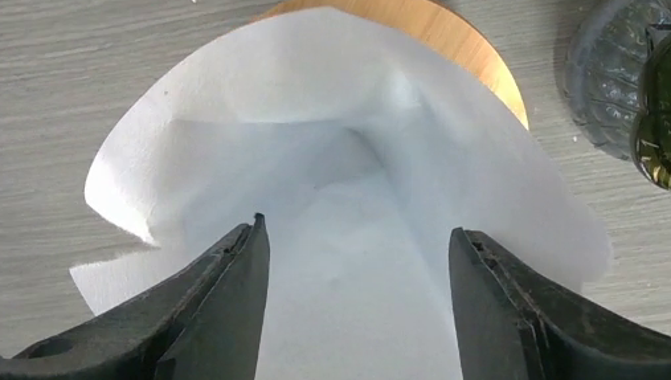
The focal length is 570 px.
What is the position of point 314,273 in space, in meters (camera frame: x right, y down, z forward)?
(-0.006, 0.026, 0.180)

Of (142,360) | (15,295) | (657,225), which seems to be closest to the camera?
(142,360)

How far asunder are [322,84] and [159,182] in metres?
0.056

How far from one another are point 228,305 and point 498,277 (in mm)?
49

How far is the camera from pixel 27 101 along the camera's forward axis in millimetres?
365

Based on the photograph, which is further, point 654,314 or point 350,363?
point 654,314

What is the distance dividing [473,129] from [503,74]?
0.157 ft

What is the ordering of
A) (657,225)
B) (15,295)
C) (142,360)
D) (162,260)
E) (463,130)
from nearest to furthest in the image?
(142,360)
(463,130)
(162,260)
(657,225)
(15,295)

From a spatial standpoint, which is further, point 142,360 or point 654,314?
point 654,314

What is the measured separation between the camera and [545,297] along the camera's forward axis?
91mm

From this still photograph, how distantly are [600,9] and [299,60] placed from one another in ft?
0.672

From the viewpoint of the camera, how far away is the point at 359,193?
17.9 cm

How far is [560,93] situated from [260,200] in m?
0.228

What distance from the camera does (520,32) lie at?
1.042 feet

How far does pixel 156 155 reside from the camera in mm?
168

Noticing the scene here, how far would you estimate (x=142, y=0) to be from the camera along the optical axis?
0.330 m

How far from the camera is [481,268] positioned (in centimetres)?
10.9

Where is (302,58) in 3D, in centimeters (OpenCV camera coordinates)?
(-0.9, -3.7, 15.9)

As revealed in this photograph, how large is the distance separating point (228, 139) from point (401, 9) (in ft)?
0.223

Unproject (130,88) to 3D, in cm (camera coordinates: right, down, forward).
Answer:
(-12.4, -6.2, 35.5)

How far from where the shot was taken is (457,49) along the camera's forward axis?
0.182 metres

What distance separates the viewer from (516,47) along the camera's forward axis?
0.321 metres

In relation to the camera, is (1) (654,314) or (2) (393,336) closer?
(2) (393,336)
